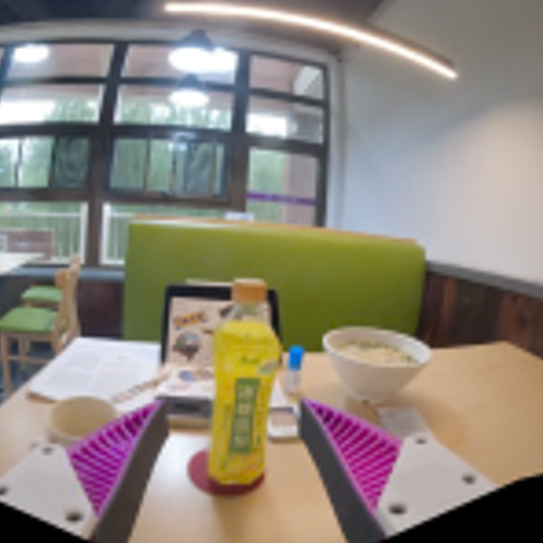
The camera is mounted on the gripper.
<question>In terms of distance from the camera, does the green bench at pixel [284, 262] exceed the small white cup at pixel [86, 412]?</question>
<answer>yes</answer>
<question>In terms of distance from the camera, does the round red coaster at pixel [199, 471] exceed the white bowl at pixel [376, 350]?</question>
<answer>no</answer>
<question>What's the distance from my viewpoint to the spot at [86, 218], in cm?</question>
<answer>268.7 centimetres</answer>
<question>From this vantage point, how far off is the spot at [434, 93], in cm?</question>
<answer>158.1 centimetres</answer>
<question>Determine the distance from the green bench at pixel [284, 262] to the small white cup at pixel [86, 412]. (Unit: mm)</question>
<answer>1029 millimetres</answer>
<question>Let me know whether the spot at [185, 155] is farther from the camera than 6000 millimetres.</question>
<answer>no</answer>
